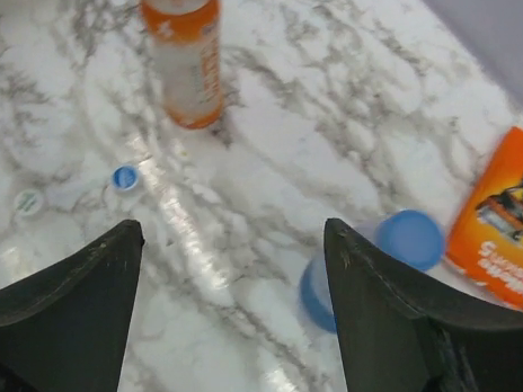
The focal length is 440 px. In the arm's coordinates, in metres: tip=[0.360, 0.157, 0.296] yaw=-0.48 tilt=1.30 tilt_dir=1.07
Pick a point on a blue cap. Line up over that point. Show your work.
Blue cap: pixel (408, 237)
Going straight down, the gripper lands at: (226, 323)
Error right in the picture ≈ 0.086 m
Error up in the picture ≈ 0.015 m
Picture right, in the arm's axes = (cos(yaw), sin(yaw)) = (cos(-0.48), sin(-0.48)) = (0.887, -0.462)
Picture up, in the arm's axes = (-sin(yaw), cos(yaw)) = (0.462, 0.887)
Move = error right · picture right + error up · picture up = 0.086 · (0.887, -0.462) + 0.015 · (0.462, 0.887) = (0.083, -0.026) m
New position = tip + move = (0.360, 0.157) + (0.083, -0.026) = (0.443, 0.131) m
Length of the move = √(0.083² + (-0.026)²) = 0.087 m
Lined up before moving (within 0.02 m)? 0.087 ≥ 0.02, so no
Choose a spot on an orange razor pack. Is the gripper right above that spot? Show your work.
Orange razor pack: pixel (511, 237)
Going straight down, the gripper lands at: (226, 323)
Error right in the picture ≈ 0.277 m
Error up in the picture ≈ 0.076 m
Picture right, in the arm's axes = (cos(yaw), sin(yaw)) = (cos(-0.48), sin(-0.48)) = (0.887, -0.462)
Picture up, in the arm's axes = (-sin(yaw), cos(yaw)) = (0.462, 0.887)
Move = error right · picture right + error up · picture up = 0.277 · (0.887, -0.462) + 0.076 · (0.462, 0.887) = (0.281, -0.061) m
New position = tip + move = (0.360, 0.157) + (0.281, -0.061) = (0.641, 0.096) m
Length of the move = √(0.281² + (-0.061)²) = 0.288 m
Lined up (within 0.02 m)? 0.288 ≥ 0.02, so no
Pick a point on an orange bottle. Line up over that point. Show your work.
Orange bottle: pixel (180, 1)
Going straight down, the gripper lands at: (226, 323)
Error right in the picture ≈ -0.037 m
Error up in the picture ≈ 0.207 m
Picture right, in the arm's axes = (cos(yaw), sin(yaw)) = (cos(-0.48), sin(-0.48)) = (0.887, -0.462)
Picture up, in the arm's axes = (-sin(yaw), cos(yaw)) = (0.462, 0.887)
Move = error right · picture right + error up · picture up = -0.037 · (0.887, -0.462) + 0.207 · (0.462, 0.887) = (0.063, 0.201) m
New position = tip + move = (0.360, 0.157) + (0.063, 0.201) = (0.423, 0.358) m
Length of the move = √(0.063² + 0.201²) = 0.211 m
Lined up before moving (within 0.02 m)? 0.211 ≥ 0.02, so no
